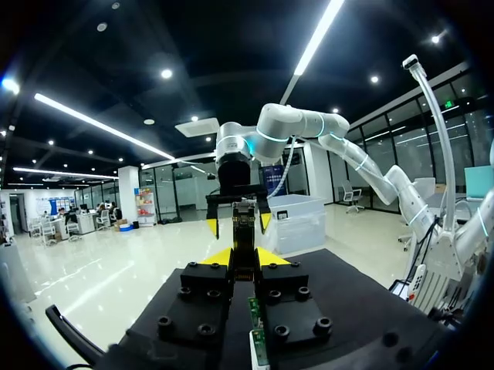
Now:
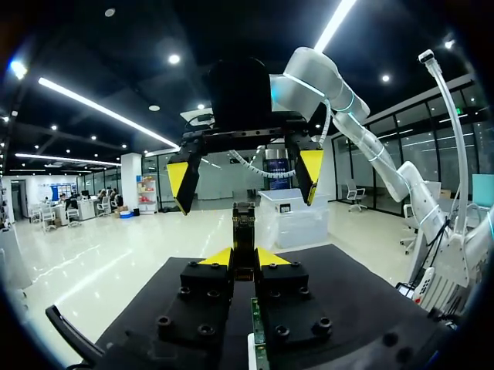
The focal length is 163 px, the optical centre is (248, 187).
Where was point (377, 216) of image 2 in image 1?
[374, 215]
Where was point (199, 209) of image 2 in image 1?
[198, 219]
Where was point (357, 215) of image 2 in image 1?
[355, 216]
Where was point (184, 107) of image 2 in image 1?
[179, 120]
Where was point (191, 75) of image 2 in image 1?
[184, 88]
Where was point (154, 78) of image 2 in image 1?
[148, 92]
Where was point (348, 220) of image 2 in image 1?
[346, 222]
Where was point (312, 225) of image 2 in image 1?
[309, 229]
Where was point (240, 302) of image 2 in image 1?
[240, 302]
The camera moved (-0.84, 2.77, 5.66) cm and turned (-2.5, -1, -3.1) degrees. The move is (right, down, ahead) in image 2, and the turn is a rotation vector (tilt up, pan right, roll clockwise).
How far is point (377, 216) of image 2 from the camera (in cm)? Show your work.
Match in image 1: (374, 215)
Lens distortion: too large to triangulate
Depth ≈ 308.1 cm
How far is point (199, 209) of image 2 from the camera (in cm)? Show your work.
Match in image 1: (198, 219)
Lens distortion: small
Corrected for the turn = (198, 219) rotated by (2.5, 1, 3.1) degrees = (200, 209)
Parallax in x = 200 - 199 = 1 px, too small to triangulate
Depth ≈ 518.8 cm
